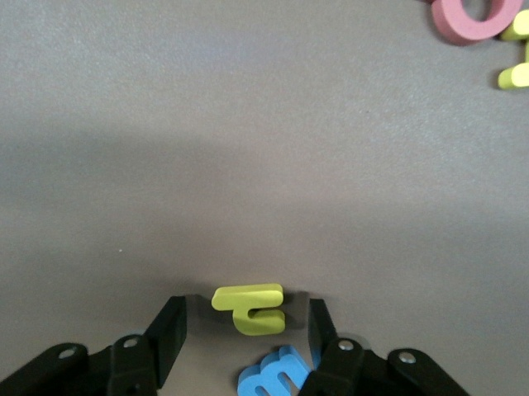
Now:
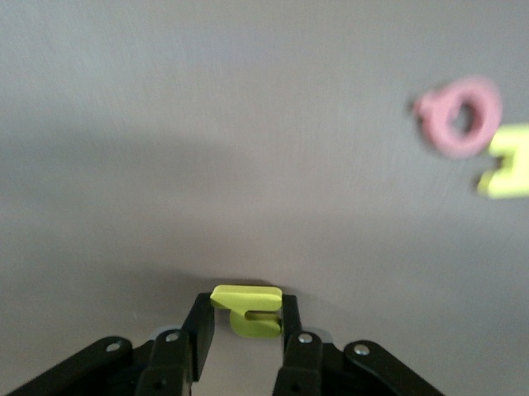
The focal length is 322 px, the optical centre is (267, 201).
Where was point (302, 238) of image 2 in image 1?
[300, 150]
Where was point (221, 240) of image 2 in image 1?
[209, 157]
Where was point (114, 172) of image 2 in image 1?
[83, 83]
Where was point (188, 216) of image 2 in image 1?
[169, 131]
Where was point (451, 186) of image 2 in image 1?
[468, 82]
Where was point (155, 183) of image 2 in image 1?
[130, 94]
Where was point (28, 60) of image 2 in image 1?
out of view
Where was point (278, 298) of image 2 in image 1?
moved
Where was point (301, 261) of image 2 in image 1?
[300, 178]
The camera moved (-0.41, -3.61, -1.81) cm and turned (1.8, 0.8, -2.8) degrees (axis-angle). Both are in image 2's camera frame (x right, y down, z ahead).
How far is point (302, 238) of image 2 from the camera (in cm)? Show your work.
Same point in image 1: (300, 150)
Lens distortion: small
Corrected for the turn = (300, 150) rotated by (-1.8, -0.8, 2.8) degrees = (298, 162)
Shift in y = 162 − 238 = -76 px
Pixels from centre = 162 − 201 = -39 px
Depth = (focal length × move down − pixels from centre × move ahead) ÷ shift = (322 × (-3.61) − (-39) × (-1.81)) ÷ (-76) = (-1162.42 − 70.59) ÷ (-76) = -1233.01 ÷ (-76) = 16.2 cm
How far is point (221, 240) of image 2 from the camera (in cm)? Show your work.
Same point in image 1: (209, 157)
Lens distortion: small
Corrected for the turn = (209, 157) rotated by (-1.8, -0.8, 2.8) degrees = (207, 164)
Shift in y = 164 − 240 = -76 px
Pixels from centre = 164 − 201 = -37 px
Depth = (focal length × move down − pixels from centre × move ahead) ÷ shift = (322 × (-3.61) − (-37) × (-1.81)) ÷ (-76) = (-1162.42 − 66.97) ÷ (-76) = -1229.39 ÷ (-76) = 16.2 cm
